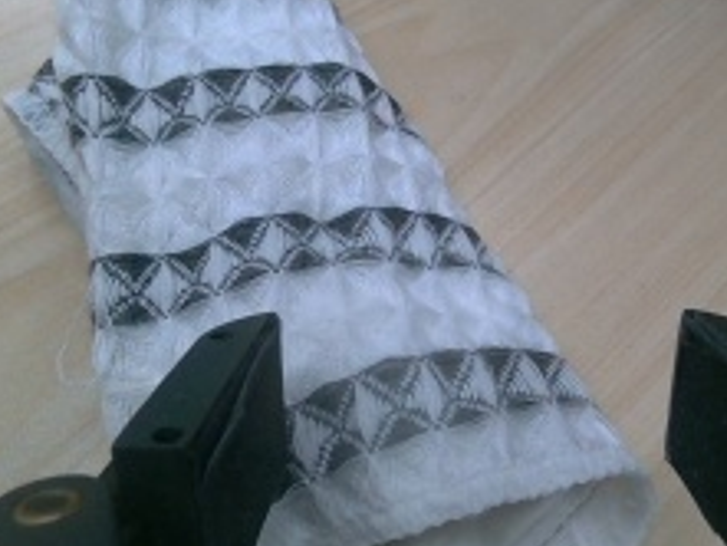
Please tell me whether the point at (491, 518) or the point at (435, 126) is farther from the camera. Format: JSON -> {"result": "point at (435, 126)"}
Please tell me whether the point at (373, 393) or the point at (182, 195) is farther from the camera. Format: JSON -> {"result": "point at (182, 195)"}
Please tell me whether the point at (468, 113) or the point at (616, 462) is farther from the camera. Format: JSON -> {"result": "point at (468, 113)"}
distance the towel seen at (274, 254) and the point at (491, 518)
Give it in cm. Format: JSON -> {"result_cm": 5.8}
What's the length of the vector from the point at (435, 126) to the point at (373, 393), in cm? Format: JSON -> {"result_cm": 9.1}
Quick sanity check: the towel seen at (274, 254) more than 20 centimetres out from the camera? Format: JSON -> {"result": false}
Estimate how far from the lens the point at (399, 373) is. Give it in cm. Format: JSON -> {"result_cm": 11.3}
